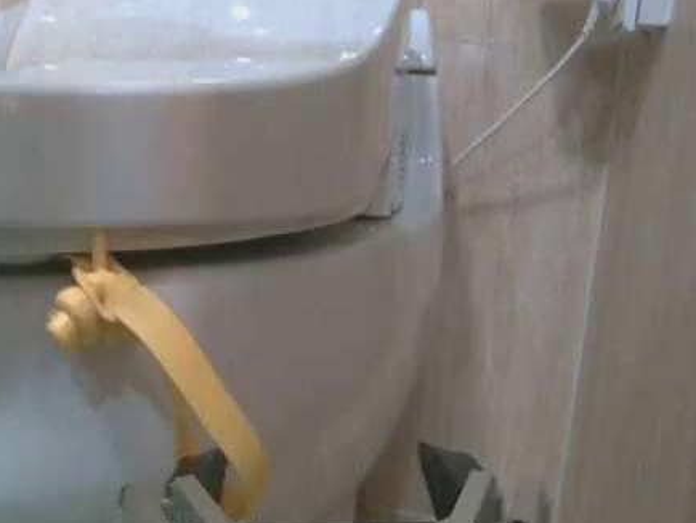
What is the distance between the yellow strap @ (x=190, y=364) and the point at (x=505, y=433), measured point to point? Answer: around 67.4 cm
What's the depth of the yellow strap @ (x=190, y=364) in this frame? Answer: around 18.3 cm
What is the depth value of the point at (x=505, y=433)? Answer: around 77.2 cm
What's the depth to the point at (x=499, y=159)? Answer: around 75.4 cm
Is the point at (x=164, y=90) at less than 40 cm from the camera? Answer: yes
the depth at the point at (x=538, y=313)? Answer: around 75.6 cm
Of the two, the point at (x=610, y=381) and the point at (x=45, y=408), which is closest to the camera? Answer: the point at (x=45, y=408)
the camera and the point at (x=558, y=323) more than 40 cm apart? Answer: yes
